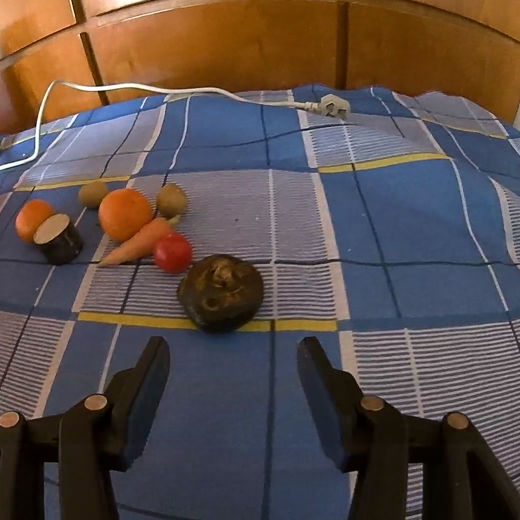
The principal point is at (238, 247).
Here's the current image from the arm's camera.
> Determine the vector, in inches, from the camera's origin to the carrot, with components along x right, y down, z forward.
(-2.5, -0.4, 8.1)
